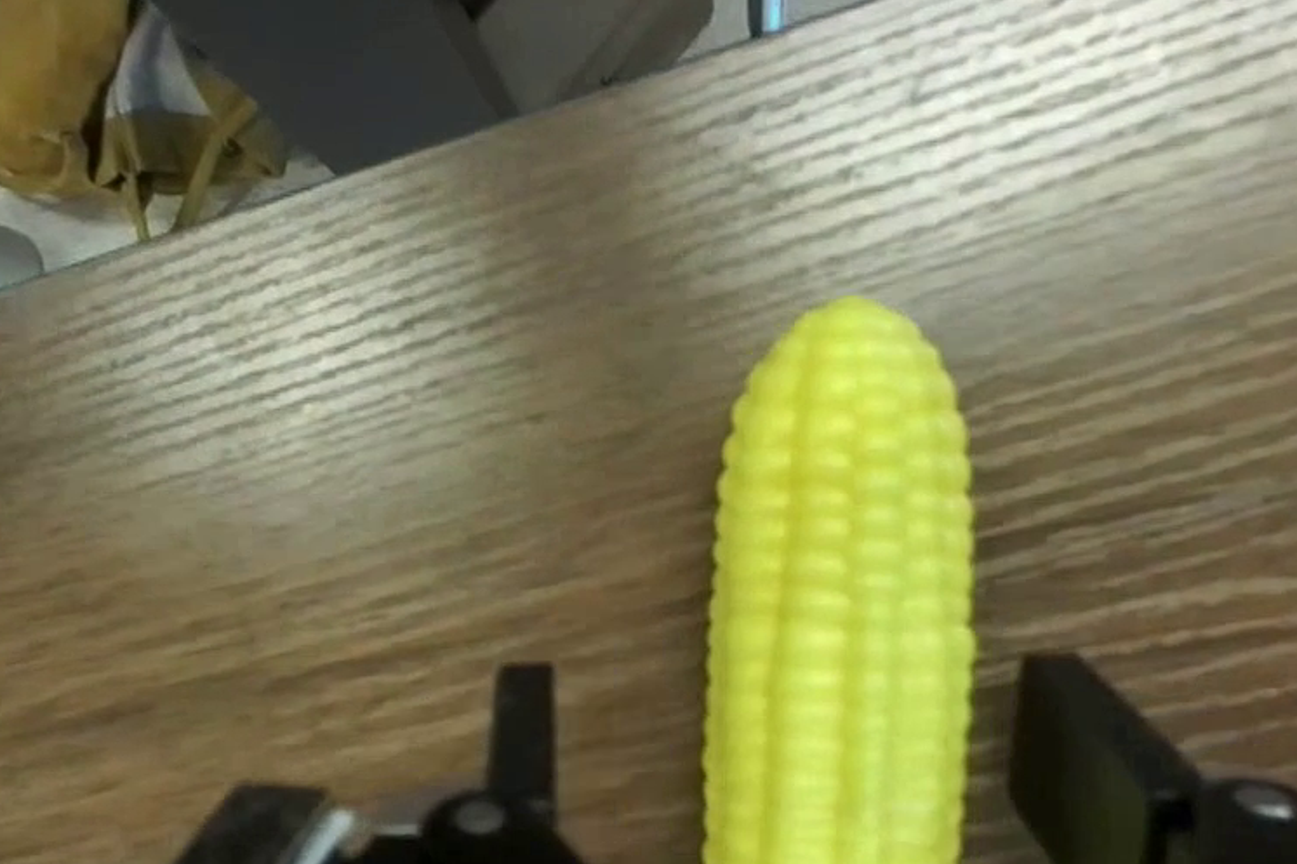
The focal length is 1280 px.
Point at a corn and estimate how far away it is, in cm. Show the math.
Pixel: (840, 644)
Edge pixels: (705, 648), (976, 661)
Apparent span = sqrt((976 - 705)**2 + (661 - 648)**2) = 271 px
Real span ~ 3.7 cm
Distance from the camera = focal length * real span / apparent span = 1280 * 3.7 / 271 = 17.5 cm
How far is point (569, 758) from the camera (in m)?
0.202
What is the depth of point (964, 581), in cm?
17.6
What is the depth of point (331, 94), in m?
0.483
